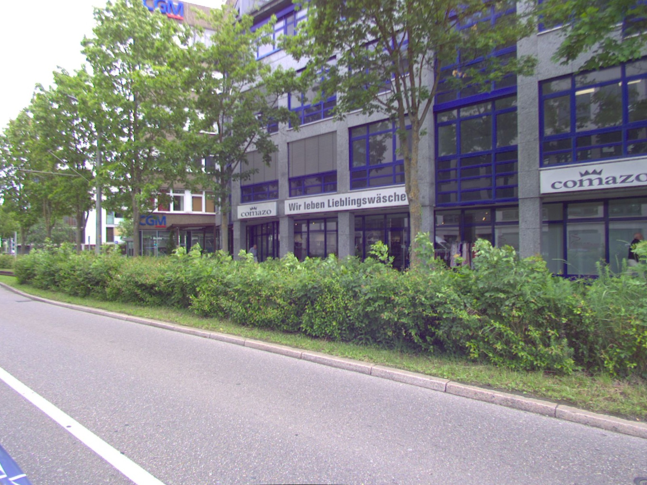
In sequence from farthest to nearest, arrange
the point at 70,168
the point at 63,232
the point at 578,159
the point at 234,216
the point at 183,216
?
the point at 63,232 > the point at 183,216 > the point at 70,168 > the point at 234,216 > the point at 578,159

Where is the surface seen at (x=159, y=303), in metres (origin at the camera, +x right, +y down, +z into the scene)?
(-3.98, 1.43, 9.58)

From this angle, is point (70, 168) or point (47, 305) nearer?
point (47, 305)

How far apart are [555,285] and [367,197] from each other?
12.4m

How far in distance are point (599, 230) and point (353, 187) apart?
9244 mm

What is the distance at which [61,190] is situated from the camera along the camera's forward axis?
1140 inches

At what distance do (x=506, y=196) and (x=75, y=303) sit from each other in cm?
1444

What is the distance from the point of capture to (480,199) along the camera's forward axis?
15126 millimetres

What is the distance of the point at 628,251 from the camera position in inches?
511

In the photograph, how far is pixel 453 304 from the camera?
5019 millimetres

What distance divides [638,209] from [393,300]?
1311 cm

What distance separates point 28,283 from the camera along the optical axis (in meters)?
16.9

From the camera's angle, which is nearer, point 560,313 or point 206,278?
point 560,313

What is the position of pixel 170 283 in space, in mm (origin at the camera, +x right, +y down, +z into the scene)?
(-3516, 911, 9125)

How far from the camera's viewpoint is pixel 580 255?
15.2m

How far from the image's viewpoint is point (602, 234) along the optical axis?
48.1ft

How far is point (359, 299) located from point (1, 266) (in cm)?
4253

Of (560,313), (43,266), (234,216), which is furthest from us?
(234,216)

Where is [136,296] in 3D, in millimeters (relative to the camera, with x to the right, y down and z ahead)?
(-4880, 1385, 10323)

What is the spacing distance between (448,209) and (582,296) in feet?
45.1

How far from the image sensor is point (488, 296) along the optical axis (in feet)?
16.7

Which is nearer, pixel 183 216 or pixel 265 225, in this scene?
pixel 265 225

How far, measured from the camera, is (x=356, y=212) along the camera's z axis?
18.2m
